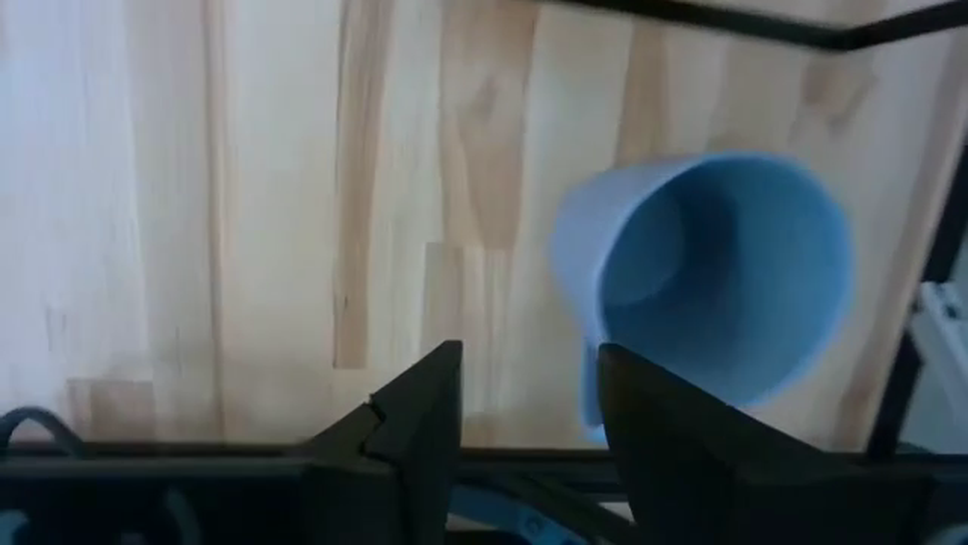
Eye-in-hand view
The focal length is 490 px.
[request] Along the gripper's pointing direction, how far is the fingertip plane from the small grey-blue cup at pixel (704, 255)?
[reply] Roughly 5 inches.
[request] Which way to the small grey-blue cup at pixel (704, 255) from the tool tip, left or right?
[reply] My answer: right.
